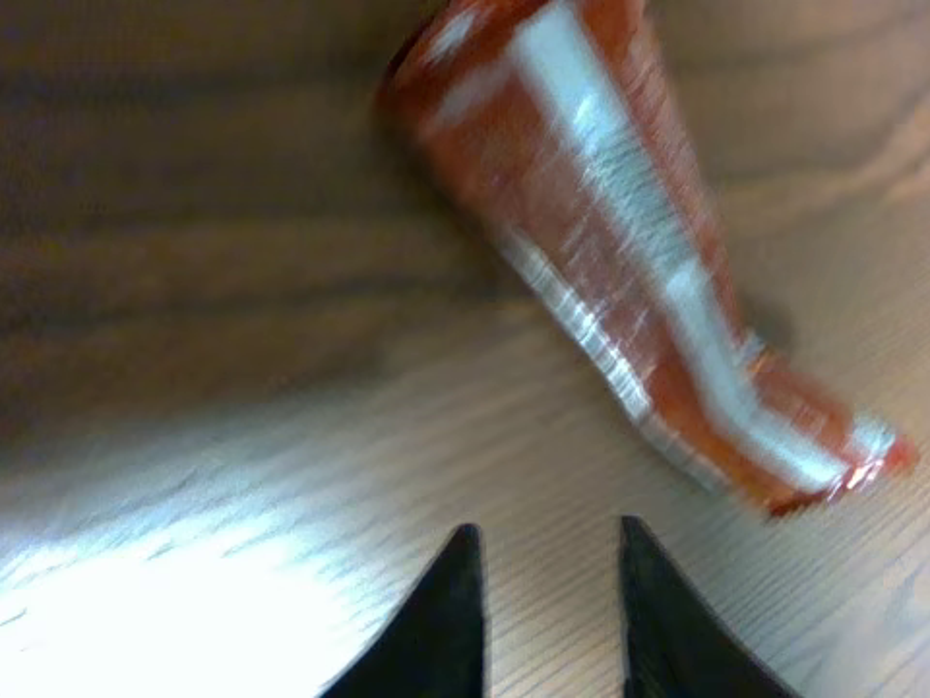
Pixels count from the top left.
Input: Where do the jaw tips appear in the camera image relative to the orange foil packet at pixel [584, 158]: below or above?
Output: below
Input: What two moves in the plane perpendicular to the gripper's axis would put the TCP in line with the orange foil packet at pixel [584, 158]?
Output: 1.0 cm to the right, then 5.2 cm up
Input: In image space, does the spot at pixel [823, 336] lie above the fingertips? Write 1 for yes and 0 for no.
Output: 1
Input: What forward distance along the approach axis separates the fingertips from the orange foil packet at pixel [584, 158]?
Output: around 6.8 cm
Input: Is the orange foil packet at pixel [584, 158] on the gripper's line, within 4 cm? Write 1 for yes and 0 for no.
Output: 0
